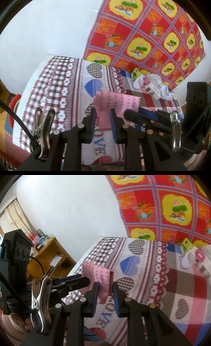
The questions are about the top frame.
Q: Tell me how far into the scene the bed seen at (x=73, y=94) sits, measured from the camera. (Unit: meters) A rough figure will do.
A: 0.24
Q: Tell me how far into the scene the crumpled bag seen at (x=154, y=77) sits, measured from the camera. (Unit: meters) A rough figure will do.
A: 0.40
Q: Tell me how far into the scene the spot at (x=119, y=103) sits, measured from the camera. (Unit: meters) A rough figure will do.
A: 0.12
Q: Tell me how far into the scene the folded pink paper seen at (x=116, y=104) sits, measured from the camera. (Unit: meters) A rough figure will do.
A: 0.12
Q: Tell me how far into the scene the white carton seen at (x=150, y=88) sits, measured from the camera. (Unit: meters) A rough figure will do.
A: 0.36
